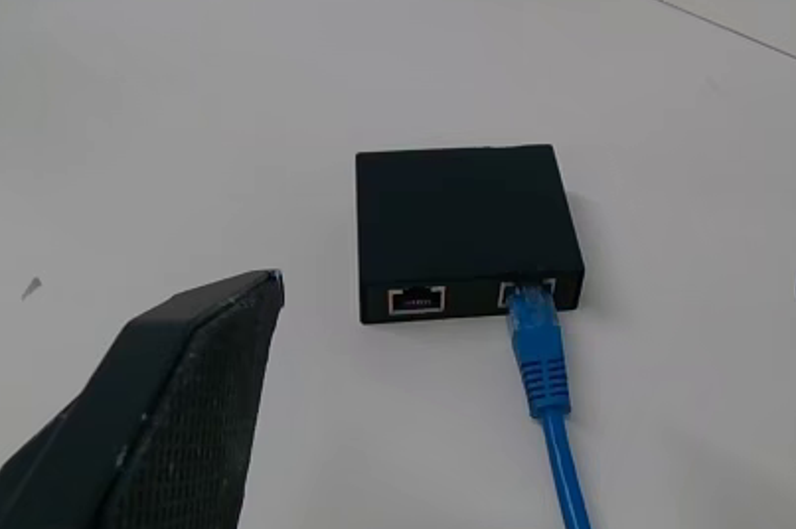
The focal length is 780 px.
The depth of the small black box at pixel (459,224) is 8.0 in.
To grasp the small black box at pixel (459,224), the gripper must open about 2.2 in.
